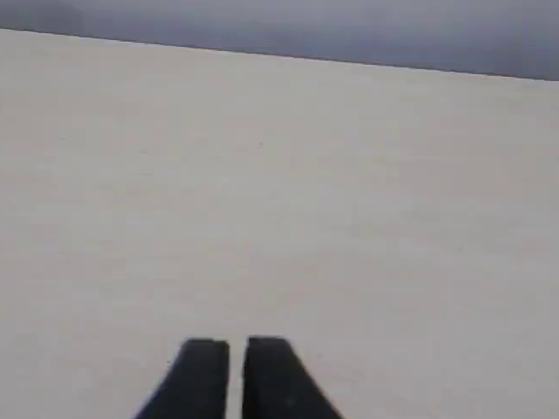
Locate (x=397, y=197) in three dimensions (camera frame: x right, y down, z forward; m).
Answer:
(0.074, -0.007, 0.492)

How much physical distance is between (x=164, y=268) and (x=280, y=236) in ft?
0.24

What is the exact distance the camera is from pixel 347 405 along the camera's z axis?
0.34 metres

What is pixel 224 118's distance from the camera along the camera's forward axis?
563 millimetres

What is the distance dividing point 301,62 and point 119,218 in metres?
0.28

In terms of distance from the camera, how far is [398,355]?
371 mm

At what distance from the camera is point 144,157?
0.51 metres

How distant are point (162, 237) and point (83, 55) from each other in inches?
10.54

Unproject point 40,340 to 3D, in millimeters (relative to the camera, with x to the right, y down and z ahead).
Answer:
(-113, 62, 353)

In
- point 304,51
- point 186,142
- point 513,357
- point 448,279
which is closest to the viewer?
point 513,357

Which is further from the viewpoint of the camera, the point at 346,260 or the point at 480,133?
the point at 480,133

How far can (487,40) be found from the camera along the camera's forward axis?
0.69m

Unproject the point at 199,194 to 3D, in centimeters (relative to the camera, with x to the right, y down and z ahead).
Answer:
(-5.0, -0.9, 47.3)

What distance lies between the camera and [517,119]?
60.5cm

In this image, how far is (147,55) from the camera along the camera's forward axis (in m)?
0.65

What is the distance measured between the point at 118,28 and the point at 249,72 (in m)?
0.14

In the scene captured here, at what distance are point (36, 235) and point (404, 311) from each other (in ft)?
0.68

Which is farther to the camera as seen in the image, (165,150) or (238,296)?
(165,150)

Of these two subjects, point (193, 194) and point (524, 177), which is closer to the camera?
point (193, 194)

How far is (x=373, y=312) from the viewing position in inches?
15.58

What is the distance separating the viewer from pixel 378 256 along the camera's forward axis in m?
0.44

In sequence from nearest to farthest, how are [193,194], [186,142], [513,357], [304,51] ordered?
1. [513,357]
2. [193,194]
3. [186,142]
4. [304,51]

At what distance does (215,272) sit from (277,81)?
0.851 feet
